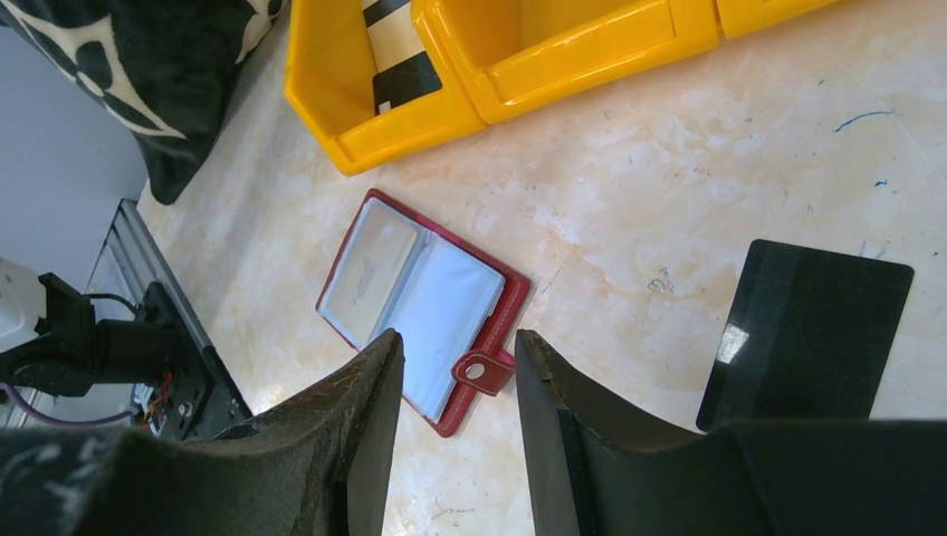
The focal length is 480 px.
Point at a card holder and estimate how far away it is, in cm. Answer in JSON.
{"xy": [481, 371], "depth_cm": 23.9}
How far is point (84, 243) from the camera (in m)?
0.682
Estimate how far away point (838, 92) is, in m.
0.195
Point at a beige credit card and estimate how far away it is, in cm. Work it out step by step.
Position in the image: (385, 233)
Edges: (339, 329), (397, 212)
Apparent span = √((397 − 339)² + (329 − 212)²) = 131 px
Physical span ≈ 9.2 cm
Depth = focal length × physical span / apparent span = 480 × 9.2 / 131 = 33.7 cm
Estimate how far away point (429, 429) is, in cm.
29.2
